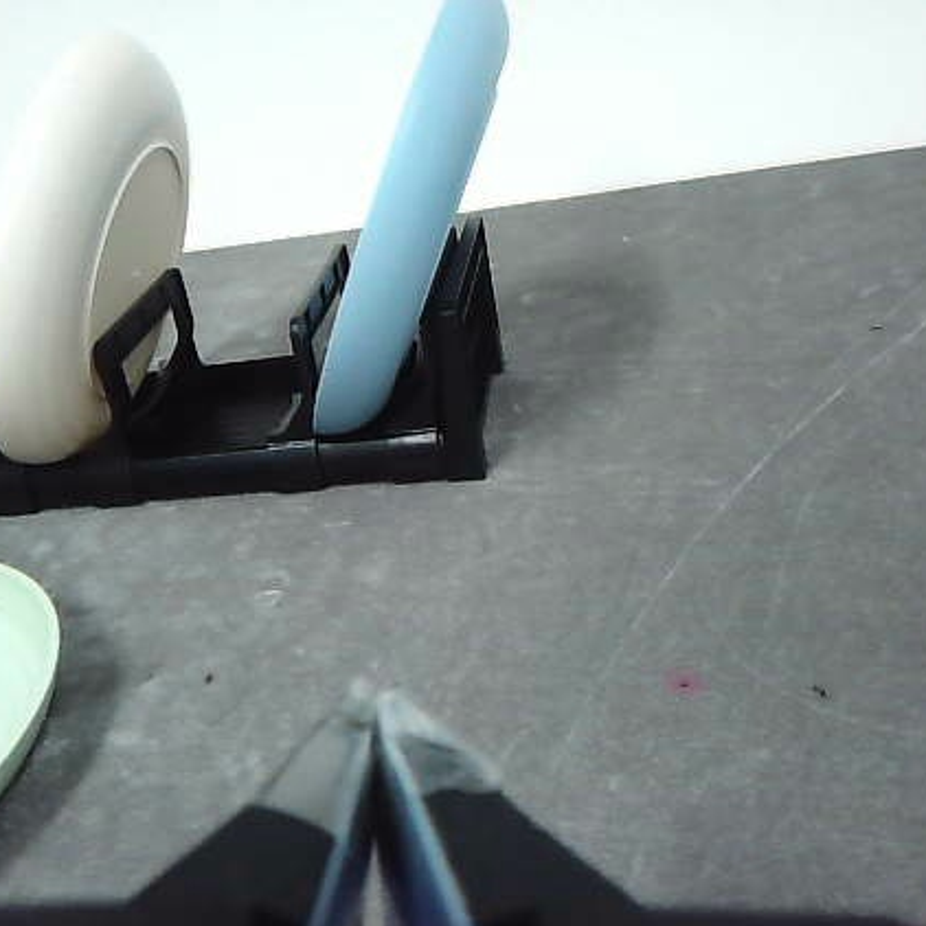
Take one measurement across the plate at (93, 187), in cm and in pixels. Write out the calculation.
Real size ~ 18.1 cm
Edges: (15, 460), (143, 47)
Apparent size = sqrt((143 - 15)**2 + (460 - 47)**2) = 432 px
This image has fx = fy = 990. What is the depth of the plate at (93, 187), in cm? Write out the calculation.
Depth = focal length * real size / apparent size = 990 * 18.1 / 432 = 41.5 cm
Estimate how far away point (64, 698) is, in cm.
35.4
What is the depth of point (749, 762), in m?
0.269
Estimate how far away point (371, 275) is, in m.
0.356
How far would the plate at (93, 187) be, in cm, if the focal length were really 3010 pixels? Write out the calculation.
Depth = focal length * real size / apparent size = 3010 * 18.1 / 432 = 126.1 cm
